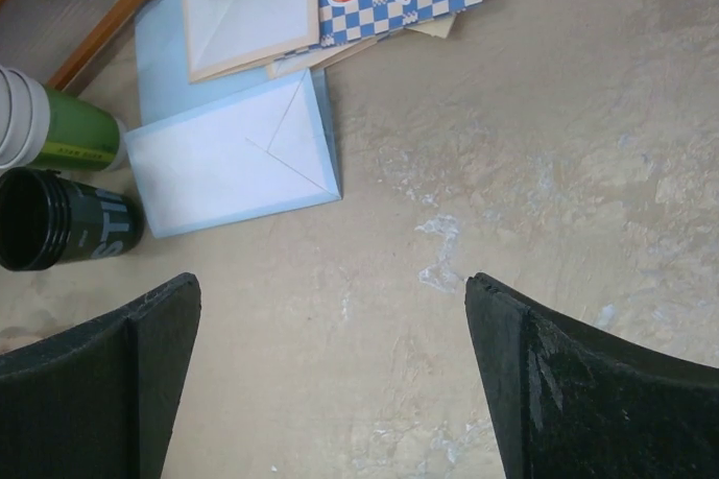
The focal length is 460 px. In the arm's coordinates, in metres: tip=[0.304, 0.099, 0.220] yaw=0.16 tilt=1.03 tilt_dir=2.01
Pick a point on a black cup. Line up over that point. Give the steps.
Black cup: pixel (56, 220)
Spot straight below the gripper: (456, 274)
Gap right in the picture: about -0.297 m
Gap up in the picture: about 0.045 m
Picture right, in the arm's axes = (cos(yaw), sin(yaw)) = (cos(0.16), sin(0.16)) = (0.987, 0.159)
Picture up, in the arm's axes = (-sin(yaw), cos(yaw)) = (-0.159, 0.987)
Move = gap right * picture right + gap up * picture up = -0.297 * (0.987, 0.159) + 0.045 * (-0.159, 0.987) = (-0.300, -0.003) m
New position = tip + move = (0.304, 0.099) + (-0.300, -0.003) = (0.004, 0.096) m
Distance to move = sqrt((-0.300)^2 + (-0.003)^2) = 0.300 m
Already lined up (within 0.02 m)? 0.300 >= 0.02, so no
